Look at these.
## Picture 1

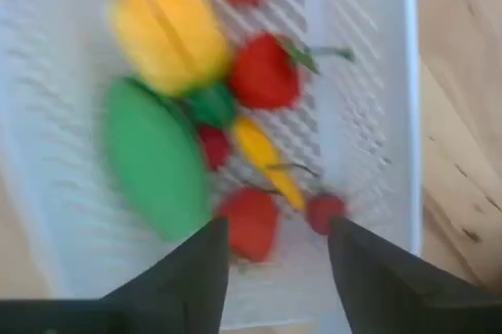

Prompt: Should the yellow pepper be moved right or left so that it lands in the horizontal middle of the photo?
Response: right

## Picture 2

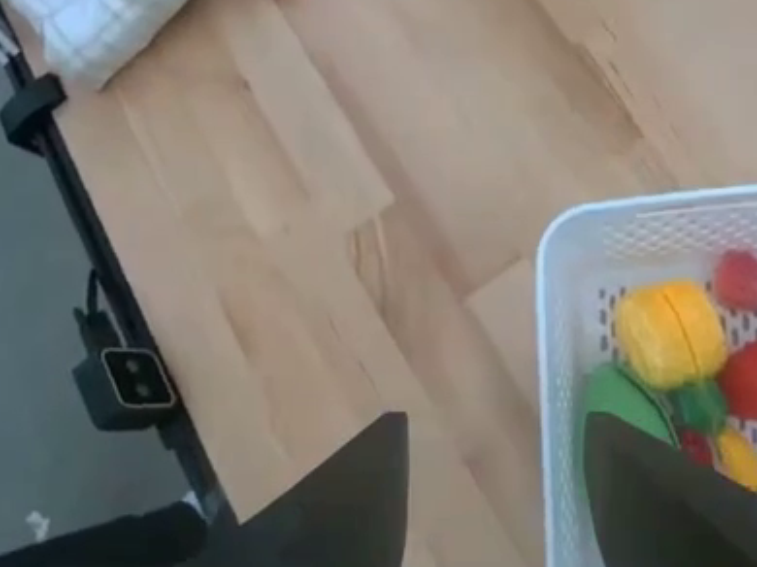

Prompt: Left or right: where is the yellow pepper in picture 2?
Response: right

